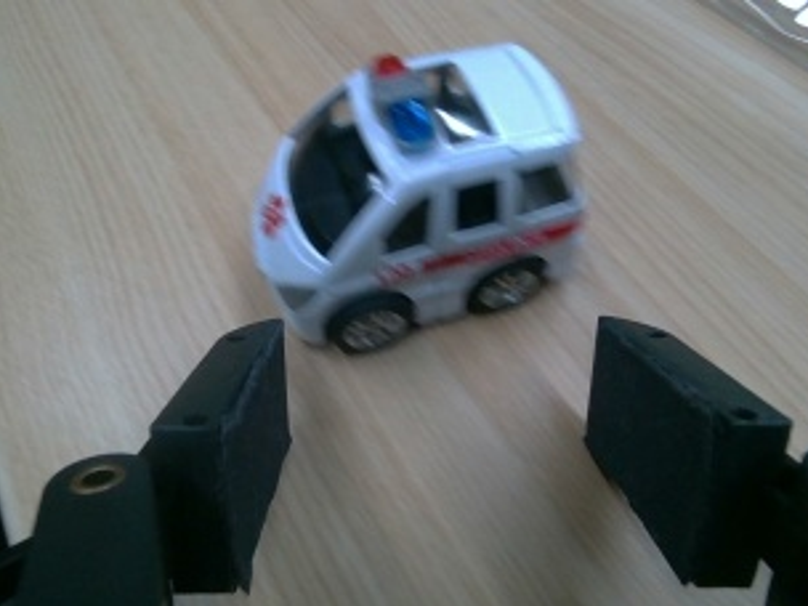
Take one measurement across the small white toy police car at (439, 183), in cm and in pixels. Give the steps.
True span ≈ 5.7 cm
Edge pixels: (254, 243), (580, 139)
Apparent span = √((580 − 254)² + (243 − 139)²) = 342 px
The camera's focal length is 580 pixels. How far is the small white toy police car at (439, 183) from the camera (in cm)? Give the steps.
Distance = focal length × true span ÷ apparent span = 580 × 5.7 ÷ 342 = 9.7 cm
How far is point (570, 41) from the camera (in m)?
0.17
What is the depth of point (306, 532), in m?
0.10
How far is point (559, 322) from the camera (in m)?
0.12
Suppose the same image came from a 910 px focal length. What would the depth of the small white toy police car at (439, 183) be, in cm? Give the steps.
Distance = focal length × true span ÷ apparent span = 910 × 5.7 ÷ 342 = 15.2 cm
